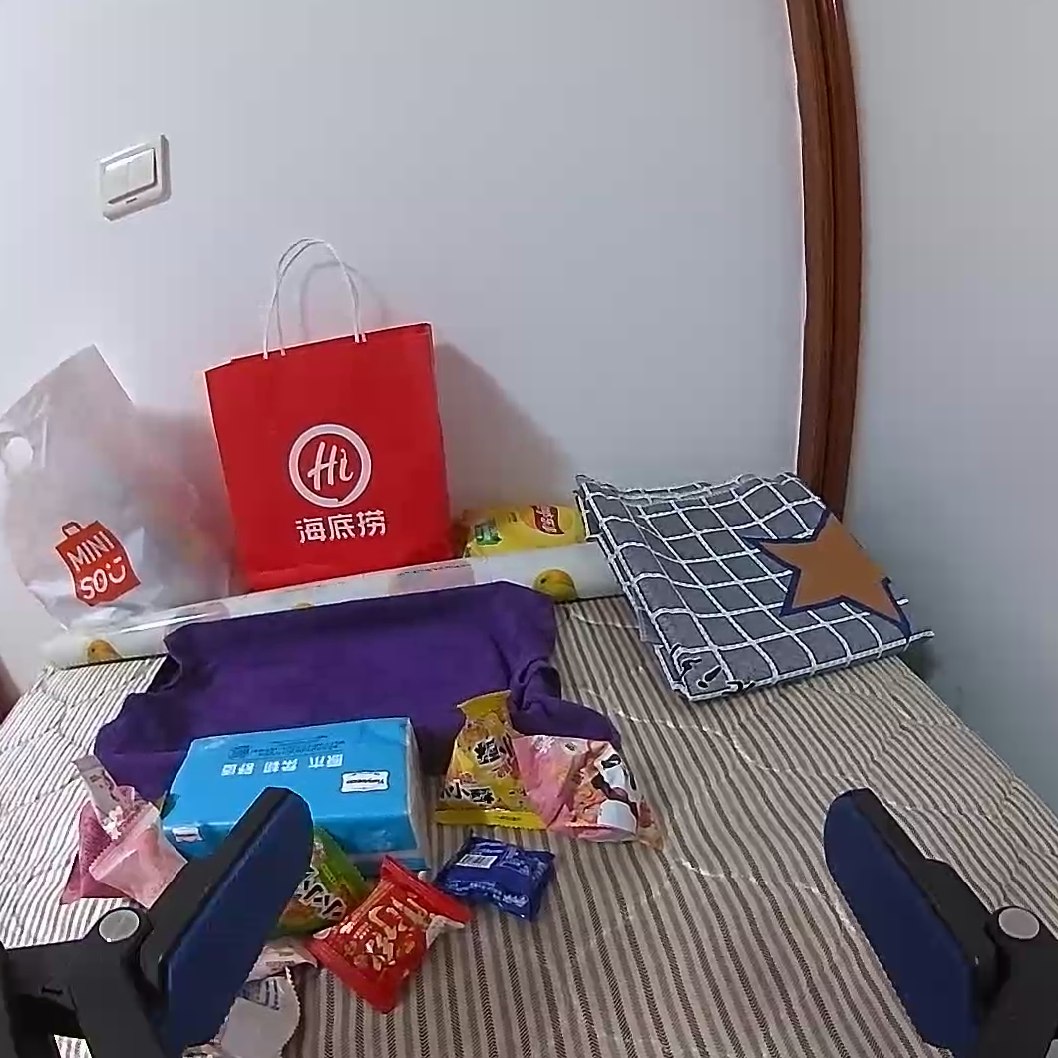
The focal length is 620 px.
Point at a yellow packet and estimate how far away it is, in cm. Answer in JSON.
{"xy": [483, 791], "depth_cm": 34.9}
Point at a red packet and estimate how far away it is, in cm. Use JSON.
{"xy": [378, 944], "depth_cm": 26.1}
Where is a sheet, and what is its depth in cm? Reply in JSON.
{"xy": [693, 1034], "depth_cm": 23.7}
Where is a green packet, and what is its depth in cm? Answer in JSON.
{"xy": [333, 885], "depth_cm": 28.0}
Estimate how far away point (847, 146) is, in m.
0.50
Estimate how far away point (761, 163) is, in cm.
55.6
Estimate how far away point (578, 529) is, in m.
0.69
